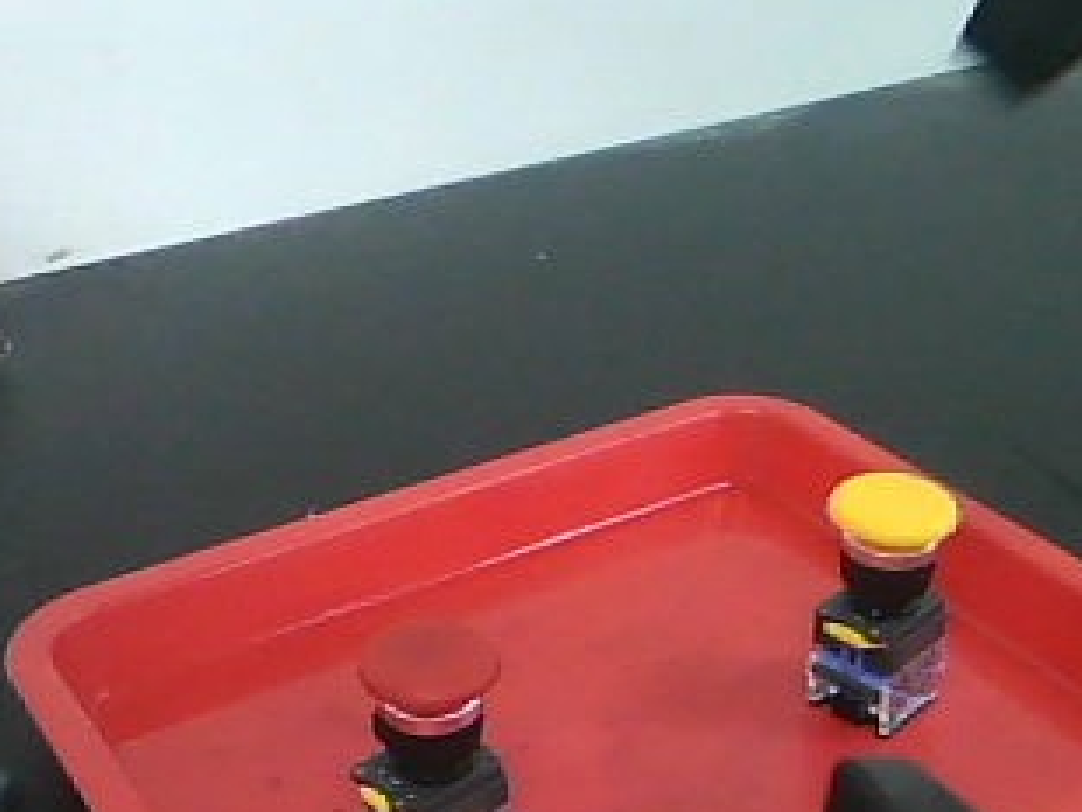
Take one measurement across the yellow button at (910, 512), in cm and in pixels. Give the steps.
Real size: about 3.8 cm
Opposite edges: (828, 512), (957, 512)
Size in the image = 957 - 828 = 129 px
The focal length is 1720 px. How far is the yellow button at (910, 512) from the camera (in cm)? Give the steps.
Depth = focal length * real size / size in the image = 1720 * 3.8 / 129 = 50.7 cm
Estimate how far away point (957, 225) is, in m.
0.940
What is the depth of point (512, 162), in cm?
104.3
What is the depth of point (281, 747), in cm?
55.2
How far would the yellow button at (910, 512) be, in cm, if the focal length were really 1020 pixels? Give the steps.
Depth = focal length * real size / size in the image = 1020 * 3.8 / 129 = 30.0 cm
